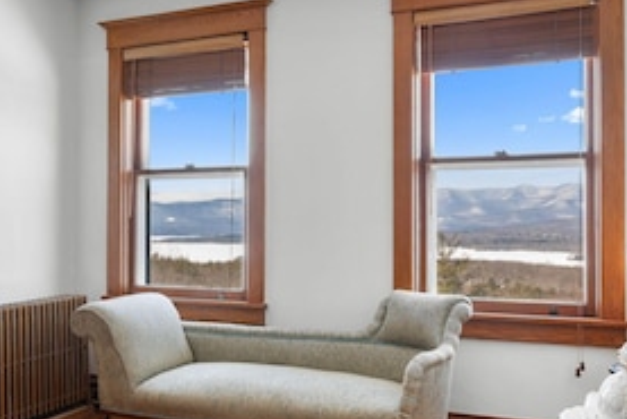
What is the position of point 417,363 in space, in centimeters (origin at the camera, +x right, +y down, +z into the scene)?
(46, 70, 337)

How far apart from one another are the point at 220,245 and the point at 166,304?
0.59 meters

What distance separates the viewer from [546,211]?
399 cm

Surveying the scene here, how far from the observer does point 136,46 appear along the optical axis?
485 cm

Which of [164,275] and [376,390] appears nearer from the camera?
[376,390]

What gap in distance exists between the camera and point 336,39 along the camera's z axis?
14.3 ft

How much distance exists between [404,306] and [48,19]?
3017mm

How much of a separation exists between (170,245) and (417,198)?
1.71 metres

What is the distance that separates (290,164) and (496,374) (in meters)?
1.66

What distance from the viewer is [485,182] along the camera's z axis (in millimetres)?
4101

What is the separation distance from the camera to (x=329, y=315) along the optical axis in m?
4.33

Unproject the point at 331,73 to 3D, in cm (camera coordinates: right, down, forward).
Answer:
(9, -79, 436)

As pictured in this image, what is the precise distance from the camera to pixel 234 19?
15.0ft

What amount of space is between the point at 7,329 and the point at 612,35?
3.62 metres

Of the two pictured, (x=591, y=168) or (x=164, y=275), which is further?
(x=164, y=275)

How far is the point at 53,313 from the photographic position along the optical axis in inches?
177

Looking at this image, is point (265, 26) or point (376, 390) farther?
point (265, 26)

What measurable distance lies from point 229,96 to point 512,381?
2.38m

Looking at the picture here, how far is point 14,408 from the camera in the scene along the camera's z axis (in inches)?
162

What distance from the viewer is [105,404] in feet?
12.5

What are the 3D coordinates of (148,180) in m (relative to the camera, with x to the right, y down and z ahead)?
(-1.14, -0.20, 4.93)
